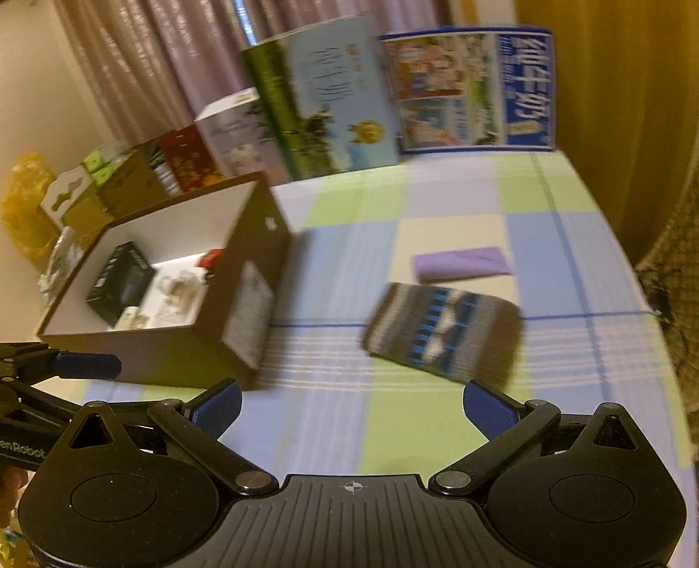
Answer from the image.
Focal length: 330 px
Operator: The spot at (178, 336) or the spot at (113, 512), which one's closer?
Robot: the spot at (113, 512)
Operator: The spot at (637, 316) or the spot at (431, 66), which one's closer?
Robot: the spot at (637, 316)
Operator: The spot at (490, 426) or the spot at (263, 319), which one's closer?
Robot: the spot at (490, 426)
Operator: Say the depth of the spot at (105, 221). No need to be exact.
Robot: 100 cm
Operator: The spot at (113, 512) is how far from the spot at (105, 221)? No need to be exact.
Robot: 132 cm
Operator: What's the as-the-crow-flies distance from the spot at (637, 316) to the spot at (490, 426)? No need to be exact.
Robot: 30 cm
